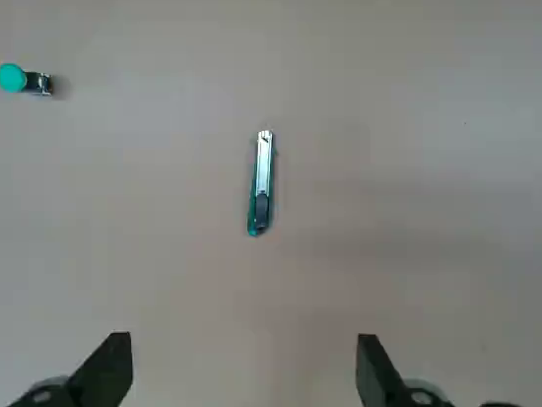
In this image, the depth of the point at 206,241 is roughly 25.4 in.
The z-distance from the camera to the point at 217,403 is 27.1 in.
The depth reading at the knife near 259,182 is 24.4 in.
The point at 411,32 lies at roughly 23.4 in from the camera.
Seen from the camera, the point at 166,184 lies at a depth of 24.8 in.
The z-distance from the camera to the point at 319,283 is 25.8 in.
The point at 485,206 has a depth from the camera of 25.0 in.
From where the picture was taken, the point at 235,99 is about 24.0 in away.
